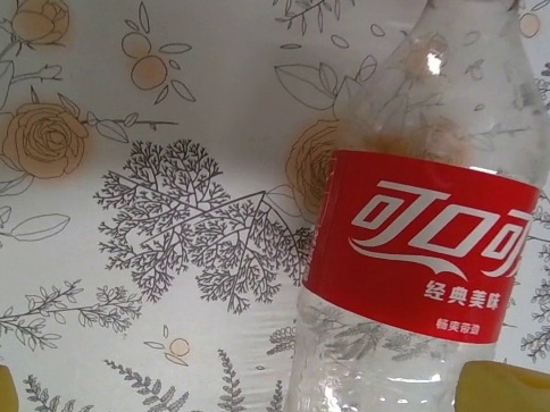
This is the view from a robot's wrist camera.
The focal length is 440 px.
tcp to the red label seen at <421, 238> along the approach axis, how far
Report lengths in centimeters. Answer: 3.3 cm.
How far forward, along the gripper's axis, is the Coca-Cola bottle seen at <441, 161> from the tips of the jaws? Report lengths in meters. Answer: 0.043 m.
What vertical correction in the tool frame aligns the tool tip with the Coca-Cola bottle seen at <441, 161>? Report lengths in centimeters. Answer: 3.5 cm up.
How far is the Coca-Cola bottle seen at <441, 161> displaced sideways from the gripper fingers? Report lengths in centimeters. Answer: 5.5 cm right.
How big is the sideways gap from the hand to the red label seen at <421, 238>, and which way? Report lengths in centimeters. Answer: 4.9 cm right.
